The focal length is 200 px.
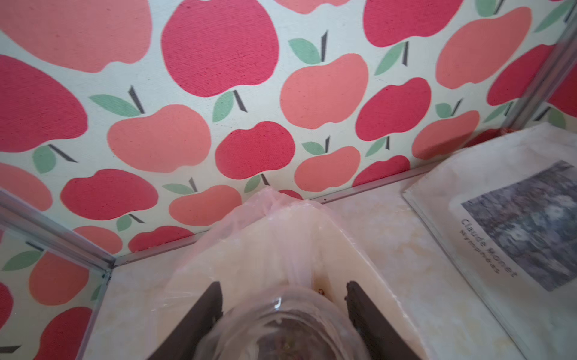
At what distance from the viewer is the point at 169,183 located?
468mm

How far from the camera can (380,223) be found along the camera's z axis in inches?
19.59

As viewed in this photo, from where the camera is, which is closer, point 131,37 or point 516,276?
point 131,37

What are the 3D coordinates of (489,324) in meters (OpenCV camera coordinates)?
(0.352, 0.238, 0.345)

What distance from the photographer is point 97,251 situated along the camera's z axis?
54.3 cm

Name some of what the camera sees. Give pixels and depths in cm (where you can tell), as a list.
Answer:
- clear jar (283, 327)
- cream bin (352, 249): 20.9 cm

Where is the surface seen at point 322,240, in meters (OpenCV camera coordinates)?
(0.048, 0.075, 0.251)

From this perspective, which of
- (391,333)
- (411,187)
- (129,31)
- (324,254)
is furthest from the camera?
(411,187)

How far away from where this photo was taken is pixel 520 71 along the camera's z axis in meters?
0.475

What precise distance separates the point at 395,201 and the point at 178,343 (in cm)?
56.7

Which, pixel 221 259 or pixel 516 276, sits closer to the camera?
pixel 221 259

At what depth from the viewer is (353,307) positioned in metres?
0.077

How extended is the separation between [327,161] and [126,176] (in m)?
0.464

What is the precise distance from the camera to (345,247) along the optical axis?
0.219 metres

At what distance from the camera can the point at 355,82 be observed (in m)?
0.416

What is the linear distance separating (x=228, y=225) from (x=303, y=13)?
329 mm

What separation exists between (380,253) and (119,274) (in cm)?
66.1

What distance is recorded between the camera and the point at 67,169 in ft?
1.287
